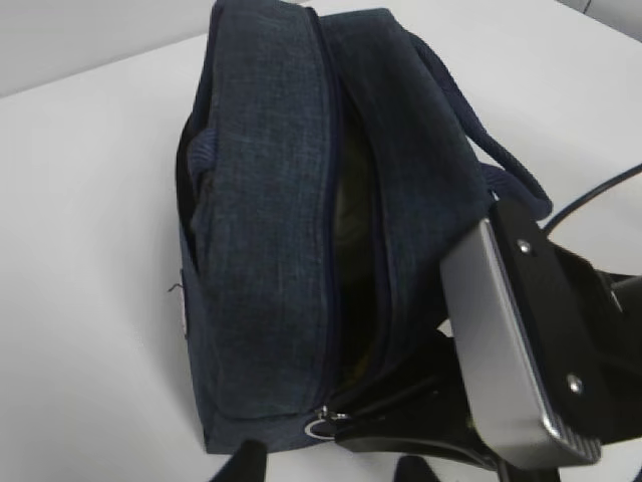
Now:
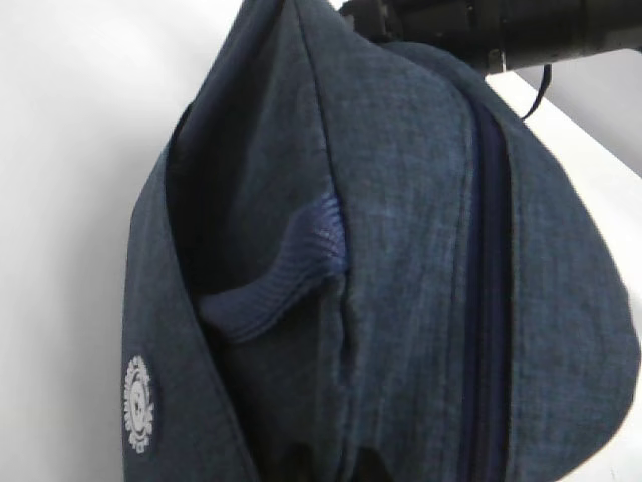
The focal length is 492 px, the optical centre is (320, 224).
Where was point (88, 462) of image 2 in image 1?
[168, 355]
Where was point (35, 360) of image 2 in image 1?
[138, 292]
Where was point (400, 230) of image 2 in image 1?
[257, 148]
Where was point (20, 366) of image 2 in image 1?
[129, 295]
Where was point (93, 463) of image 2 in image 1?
[171, 356]
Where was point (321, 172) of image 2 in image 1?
[214, 121]
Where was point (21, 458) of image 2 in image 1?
[126, 351]
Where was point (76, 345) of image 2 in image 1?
[164, 283]
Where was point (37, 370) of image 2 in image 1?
[139, 298]
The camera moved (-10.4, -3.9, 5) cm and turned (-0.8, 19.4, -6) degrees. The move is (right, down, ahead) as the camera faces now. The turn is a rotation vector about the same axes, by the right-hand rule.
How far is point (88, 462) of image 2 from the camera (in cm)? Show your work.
Same point in image 1: (168, 355)
Lens distortion: small
With the camera's turn undone = (168, 355) rotated by (0.8, -19.4, 6) degrees = (-60, 343)
Parallax in x = -60 - 88 = -148 px
Pixels from centre = -60 - 320 = -380 px
Depth = (focal length * move right - pixels from centre * move ahead) / parallax = (492 * (-10.4) - (-380) * 5) / (-148) = (-5116.8 - (-1900)) / (-148) = -3216.8 / (-148) = 21.7 cm
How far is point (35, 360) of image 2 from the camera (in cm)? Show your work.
Same point in image 1: (138, 292)
Lens distortion: small
With the camera's turn undone = (138, 292) rotated by (0.8, -19.4, 6) degrees = (-95, 266)
Parallax in x = -95 - 35 = -130 px
Pixels from centre = -95 - 320 = -415 px
Depth = (focal length * move right - pixels from centre * move ahead) / parallax = (492 * (-10.4) - (-415) * 5) / (-130) = (-5116.8 - (-2075)) / (-130) = -3041.8 / (-130) = 23.4 cm
